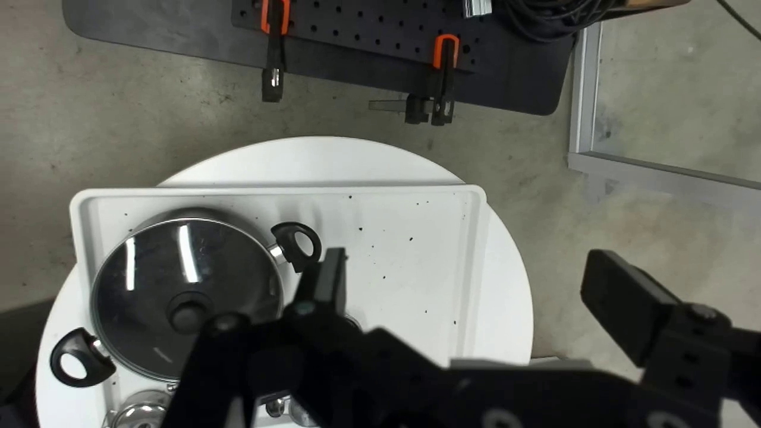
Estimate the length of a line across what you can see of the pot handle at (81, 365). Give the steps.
Physical size ≈ 8.7 cm
Opposite edges: (62, 337), (94, 385)
Size in the image = √((94 - 62)² + (385 - 337)²) = 58 px
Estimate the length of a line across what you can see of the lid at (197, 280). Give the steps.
Physical size ≈ 24.9 cm
Opposite edges: (101, 339), (258, 243)
Size in the image = √((258 - 101)² + (339 - 243)²) = 184 px
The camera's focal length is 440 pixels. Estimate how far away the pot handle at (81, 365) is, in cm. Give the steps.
Distance = focal length × physical size / size in the image = 440 × 8.7 / 58 = 66.0 cm
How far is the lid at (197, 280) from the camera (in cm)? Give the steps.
Distance = focal length × physical size / size in the image = 440 × 24.9 / 184 = 59.5 cm
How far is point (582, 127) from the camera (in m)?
1.699
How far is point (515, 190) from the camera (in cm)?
177.7
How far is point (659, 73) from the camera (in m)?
1.726
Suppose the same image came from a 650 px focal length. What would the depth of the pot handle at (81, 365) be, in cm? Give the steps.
Distance = focal length × physical size / size in the image = 650 × 8.7 / 58 = 97.5 cm
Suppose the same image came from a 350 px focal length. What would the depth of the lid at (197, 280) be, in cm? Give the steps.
Distance = focal length × physical size / size in the image = 350 × 24.9 / 184 = 47.4 cm
